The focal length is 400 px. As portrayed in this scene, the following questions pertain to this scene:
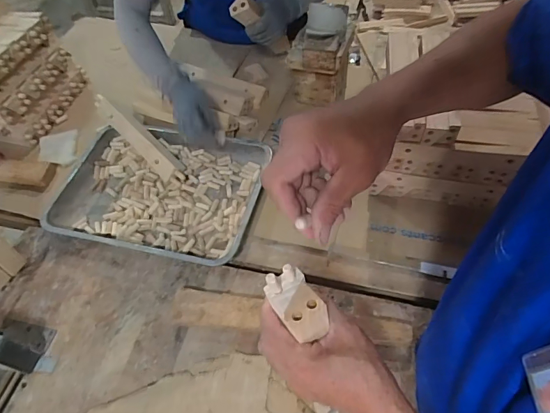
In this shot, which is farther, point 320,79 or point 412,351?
point 320,79

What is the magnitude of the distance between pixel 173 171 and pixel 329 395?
56.4 centimetres

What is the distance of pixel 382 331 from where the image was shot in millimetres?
586

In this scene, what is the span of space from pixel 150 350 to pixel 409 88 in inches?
21.13

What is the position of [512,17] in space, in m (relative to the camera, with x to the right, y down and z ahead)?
(0.231, -0.184, 0.381)

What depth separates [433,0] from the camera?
225.8 cm

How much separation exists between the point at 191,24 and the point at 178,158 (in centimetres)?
51.1

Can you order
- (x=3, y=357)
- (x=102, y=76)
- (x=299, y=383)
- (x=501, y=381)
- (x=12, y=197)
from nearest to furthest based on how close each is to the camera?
(x=501, y=381)
(x=299, y=383)
(x=3, y=357)
(x=12, y=197)
(x=102, y=76)

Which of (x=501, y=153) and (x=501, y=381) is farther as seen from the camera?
(x=501, y=153)

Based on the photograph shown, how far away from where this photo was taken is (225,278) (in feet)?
2.280

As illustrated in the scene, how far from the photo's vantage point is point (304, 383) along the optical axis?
36.8 cm

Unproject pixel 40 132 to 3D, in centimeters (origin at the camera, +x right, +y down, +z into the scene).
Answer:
(-55.4, -17.5, 94.8)

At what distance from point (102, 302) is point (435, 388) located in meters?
0.535

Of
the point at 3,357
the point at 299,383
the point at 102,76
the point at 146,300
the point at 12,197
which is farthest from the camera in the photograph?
the point at 102,76

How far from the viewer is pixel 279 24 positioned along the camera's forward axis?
872 millimetres

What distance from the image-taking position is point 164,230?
0.755 metres

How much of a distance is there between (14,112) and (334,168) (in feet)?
2.778

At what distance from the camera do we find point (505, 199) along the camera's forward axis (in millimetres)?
371

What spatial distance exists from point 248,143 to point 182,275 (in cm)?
30.3

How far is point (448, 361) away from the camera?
40.8 centimetres

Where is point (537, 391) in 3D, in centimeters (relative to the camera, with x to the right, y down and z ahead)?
(17.3, 12.2, 25.8)

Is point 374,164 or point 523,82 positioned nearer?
point 374,164

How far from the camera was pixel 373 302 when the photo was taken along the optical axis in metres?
0.644
